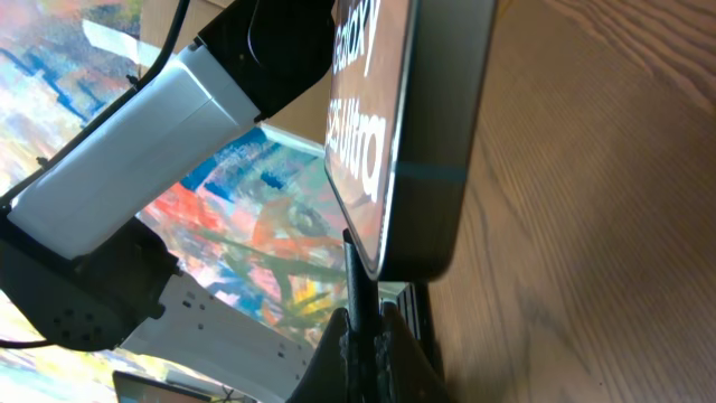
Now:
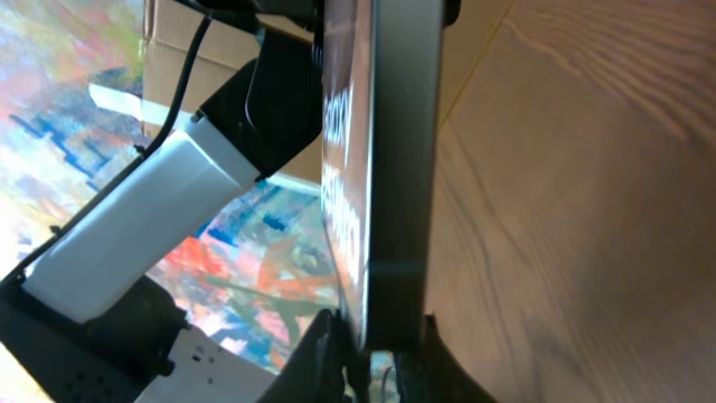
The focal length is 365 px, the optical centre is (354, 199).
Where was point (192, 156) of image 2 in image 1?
[190, 88]
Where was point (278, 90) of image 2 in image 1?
[283, 20]
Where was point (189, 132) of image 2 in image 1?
[186, 62]
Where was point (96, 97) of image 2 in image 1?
[90, 35]
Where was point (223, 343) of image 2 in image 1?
[216, 294]
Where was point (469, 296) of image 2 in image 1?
[464, 264]
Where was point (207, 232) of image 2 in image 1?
[203, 185]
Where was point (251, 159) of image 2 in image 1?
[251, 96]
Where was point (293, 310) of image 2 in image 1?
[286, 269]
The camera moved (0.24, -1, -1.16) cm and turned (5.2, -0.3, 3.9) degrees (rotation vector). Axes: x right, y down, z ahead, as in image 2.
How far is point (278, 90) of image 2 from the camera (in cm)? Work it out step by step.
In image 1: (283, 20)
Lens distortion: small
Corrected for the turn = (283, 20) rotated by (-5.2, 0.3, -3.9) degrees = (277, 64)
Disparity in y = 64 − 90 = -26 px
Pixels from centre = 64 − 199 = -135 px
Depth = (focal length × move down − pixels from centre × move ahead) ÷ disparity = (365 × (-1) − (-135) × (-1.16)) ÷ (-26) = (-365 − 156.6) ÷ (-26) = -521.6 ÷ (-26) = 20.1 cm
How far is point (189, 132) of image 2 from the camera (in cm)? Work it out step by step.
In image 1: (186, 62)
Lens distortion: small
Corrected for the turn = (186, 62) rotated by (-5.2, 0.3, -3.9) degrees = (185, 110)
Disparity in y = 110 − 132 = -22 px
Pixels from centre = 110 − 199 = -89 px
Depth = (focal length × move down − pixels from centre × move ahead) ÷ disparity = (365 × (-1) − (-89) × (-1.16)) ÷ (-22) = (-365 − 103.24) ÷ (-22) = -468.24 ÷ (-22) = 21.3 cm
